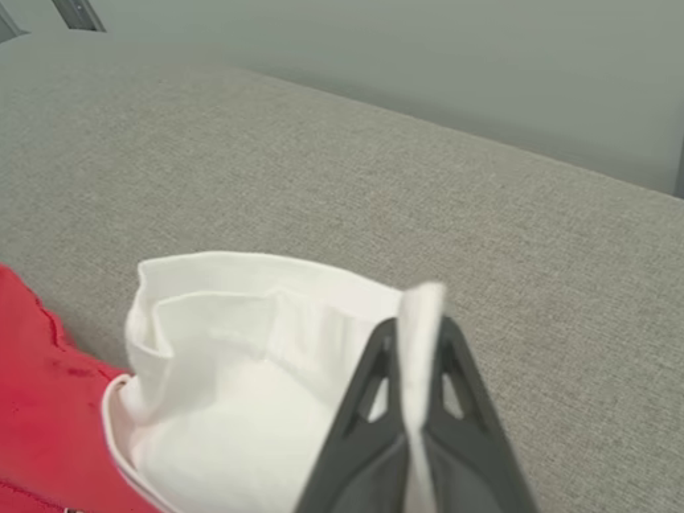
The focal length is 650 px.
how far is it point (52, 259) to point (98, 280)
Measure in centimetres. Digits only. 4.0
what is distance between point (633, 255) and point (376, 46)
Measure in centimetres. Digits only. 50.1
Does the gap between the lens and point (93, 124) exceed 91 cm? Yes or no? no
Between point (87, 175) and point (0, 66), which is nearer the lens? point (87, 175)
